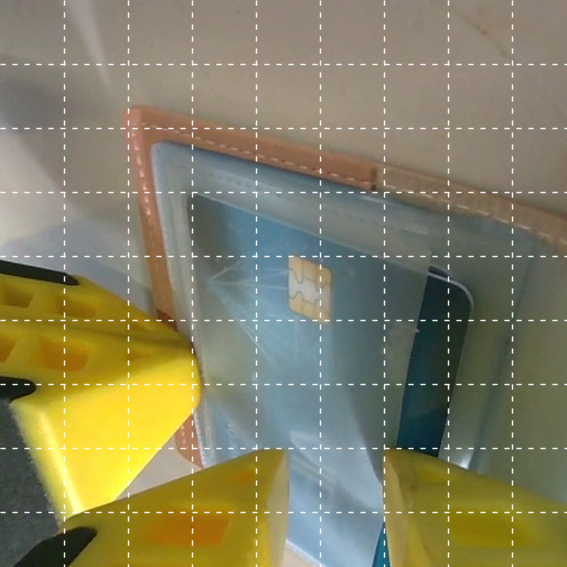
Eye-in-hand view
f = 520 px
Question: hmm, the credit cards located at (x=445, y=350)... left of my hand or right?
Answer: right

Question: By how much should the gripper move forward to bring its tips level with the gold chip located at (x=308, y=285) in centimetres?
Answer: 1.7

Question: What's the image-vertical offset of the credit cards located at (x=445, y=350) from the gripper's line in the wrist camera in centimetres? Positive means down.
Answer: -2.6

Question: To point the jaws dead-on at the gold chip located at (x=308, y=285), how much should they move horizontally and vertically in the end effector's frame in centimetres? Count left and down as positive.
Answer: (+0.6, -3.0)

